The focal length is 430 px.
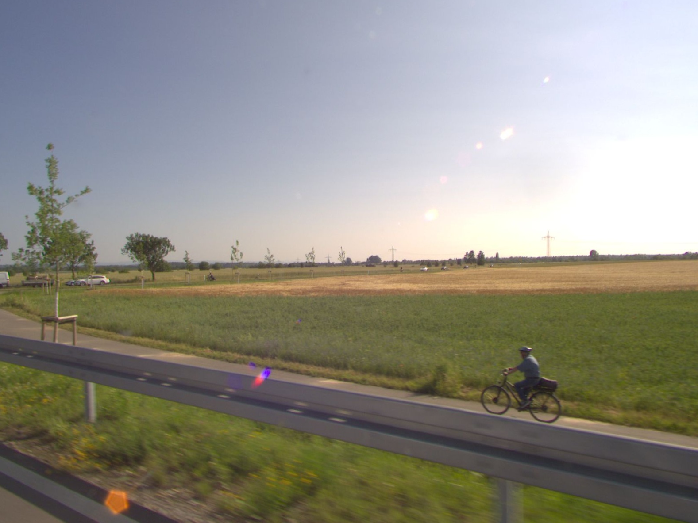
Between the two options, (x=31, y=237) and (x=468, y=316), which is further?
(x=468, y=316)

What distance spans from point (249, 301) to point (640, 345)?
1061 inches

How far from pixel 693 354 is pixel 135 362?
20834mm

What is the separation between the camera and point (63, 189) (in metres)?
11.6

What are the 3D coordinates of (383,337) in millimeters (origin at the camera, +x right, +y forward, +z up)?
(1579, 19796, -3319)

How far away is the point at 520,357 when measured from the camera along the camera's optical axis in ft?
51.6

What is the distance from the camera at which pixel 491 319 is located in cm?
2486

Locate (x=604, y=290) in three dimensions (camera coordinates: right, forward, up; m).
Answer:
(26.52, 45.21, -2.89)

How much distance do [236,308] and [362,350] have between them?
15.0 meters

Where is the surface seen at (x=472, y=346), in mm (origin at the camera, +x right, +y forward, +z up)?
(5087, 17924, -3373)

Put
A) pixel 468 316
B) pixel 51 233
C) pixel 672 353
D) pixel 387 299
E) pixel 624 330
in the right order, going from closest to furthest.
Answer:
1. pixel 51 233
2. pixel 672 353
3. pixel 624 330
4. pixel 468 316
5. pixel 387 299

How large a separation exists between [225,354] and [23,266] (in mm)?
8424

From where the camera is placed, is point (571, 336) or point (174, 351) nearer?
point (174, 351)

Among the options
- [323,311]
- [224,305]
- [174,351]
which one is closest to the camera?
[174,351]

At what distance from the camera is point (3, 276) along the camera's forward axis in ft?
195

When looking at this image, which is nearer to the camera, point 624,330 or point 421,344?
point 421,344

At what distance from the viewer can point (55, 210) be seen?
10.7 metres

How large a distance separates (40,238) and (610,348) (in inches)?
780

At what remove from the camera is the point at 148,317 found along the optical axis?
82.4 feet

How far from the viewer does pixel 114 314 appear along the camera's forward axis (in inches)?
1069

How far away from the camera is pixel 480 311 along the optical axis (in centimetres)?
2896

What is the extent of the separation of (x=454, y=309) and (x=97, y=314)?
77.8 ft

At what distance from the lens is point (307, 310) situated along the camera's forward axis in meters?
29.3
